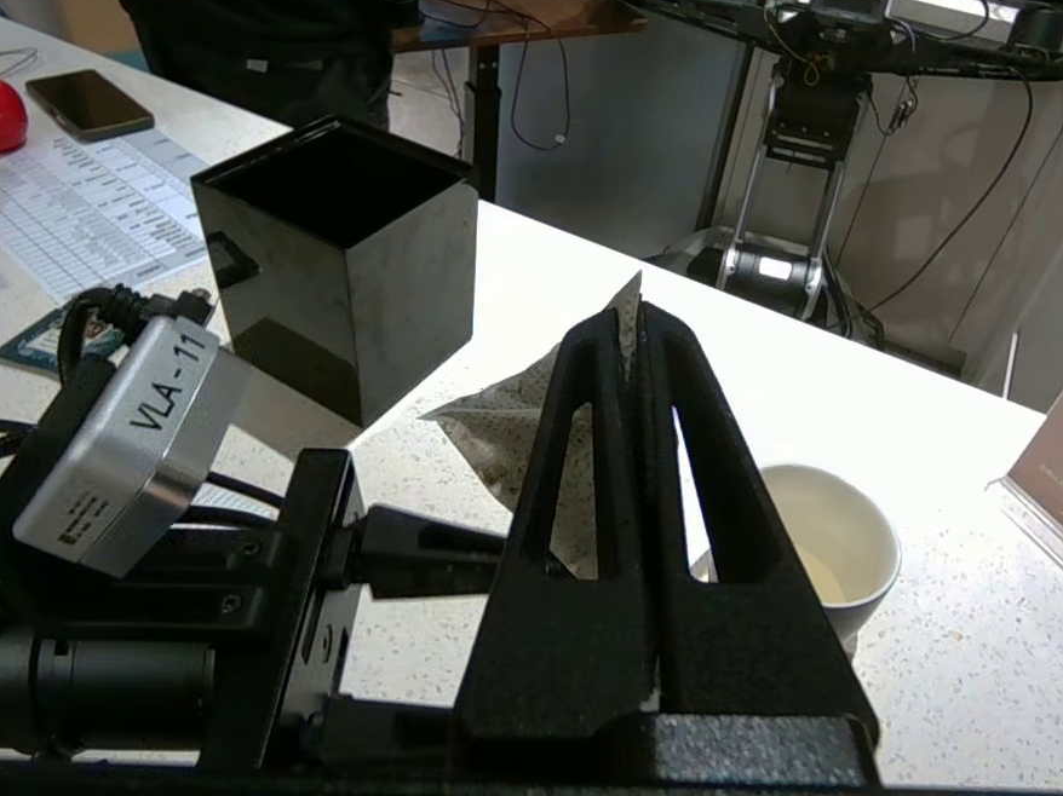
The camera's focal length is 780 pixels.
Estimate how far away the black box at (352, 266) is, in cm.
56.8
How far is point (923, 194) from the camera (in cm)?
143.4
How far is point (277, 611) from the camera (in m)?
0.204
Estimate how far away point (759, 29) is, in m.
1.266
